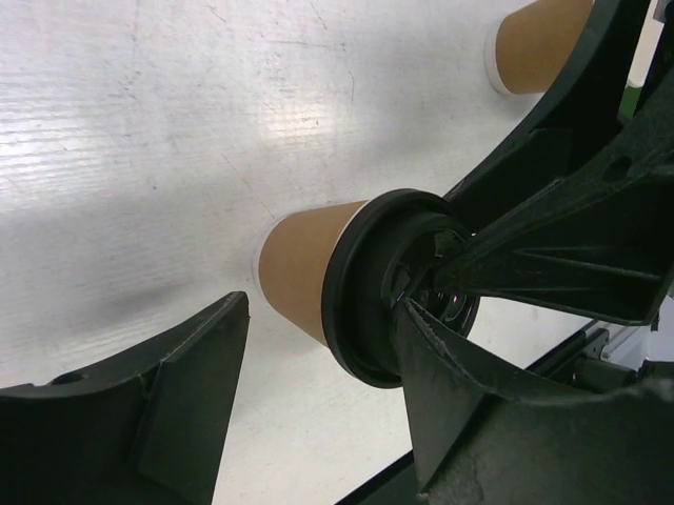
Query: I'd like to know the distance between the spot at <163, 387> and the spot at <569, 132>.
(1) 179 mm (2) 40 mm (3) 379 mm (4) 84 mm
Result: 1
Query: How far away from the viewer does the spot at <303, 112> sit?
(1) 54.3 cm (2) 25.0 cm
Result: 2
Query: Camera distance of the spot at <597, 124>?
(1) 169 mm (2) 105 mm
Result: 1
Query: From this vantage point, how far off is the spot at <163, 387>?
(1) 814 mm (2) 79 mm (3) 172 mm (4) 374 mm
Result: 2
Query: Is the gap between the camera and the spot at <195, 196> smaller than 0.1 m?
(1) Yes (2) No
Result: 2
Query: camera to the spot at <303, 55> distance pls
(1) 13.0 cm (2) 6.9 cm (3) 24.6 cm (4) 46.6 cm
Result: 3
